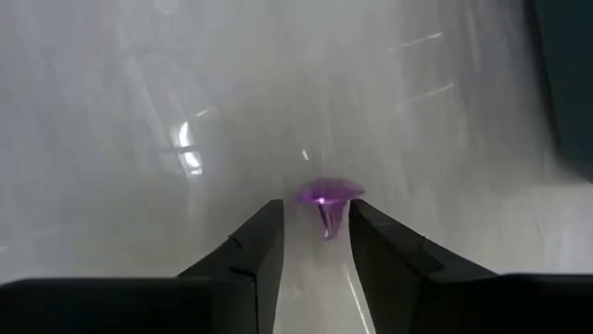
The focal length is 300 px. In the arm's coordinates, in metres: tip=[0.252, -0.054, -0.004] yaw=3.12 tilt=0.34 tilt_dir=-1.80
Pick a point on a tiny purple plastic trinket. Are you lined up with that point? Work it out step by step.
Tiny purple plastic trinket: at (326, 200)
Going straight down, the gripper lands at: (323, 215)
Error right in the image ~ 0.000 m
Error up in the image ~ 0.005 m
Image right, in the arm's axes = (cos(yaw), sin(yaw)) = (cos(3.12), sin(3.12)) = (-1.000, 0.022)
Image up, in the arm's axes = (-sin(yaw), cos(yaw)) = (-0.022, -1.000)
Move = error right * image right + error up * image up = 0.000 * (-1.000, 0.022) + 0.005 * (-0.022, -1.000) = (0.000, -0.005) m
Target = tip + move = (0.252, -0.054) + (0.000, -0.005) = (0.252, -0.059) m
Length of the move = sqrt(0.000**2 + (-0.005)**2) = 0.005 m
Lined up (within 0.02 m)? 0.005 < 0.02, so yes
